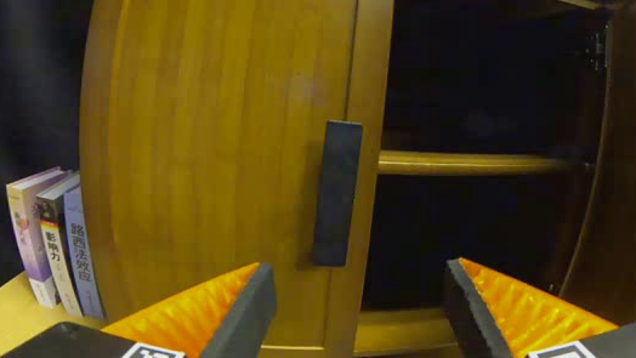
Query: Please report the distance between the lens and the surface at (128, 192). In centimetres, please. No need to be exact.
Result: approx. 35 cm
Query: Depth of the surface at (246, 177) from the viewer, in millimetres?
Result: approx. 362 mm
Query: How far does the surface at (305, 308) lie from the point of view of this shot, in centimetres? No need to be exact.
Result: approx. 42 cm
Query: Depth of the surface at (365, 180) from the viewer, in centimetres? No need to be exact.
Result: approx. 37 cm
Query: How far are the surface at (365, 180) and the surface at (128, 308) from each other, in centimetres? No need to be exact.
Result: approx. 32 cm
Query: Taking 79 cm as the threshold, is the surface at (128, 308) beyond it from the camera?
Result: no
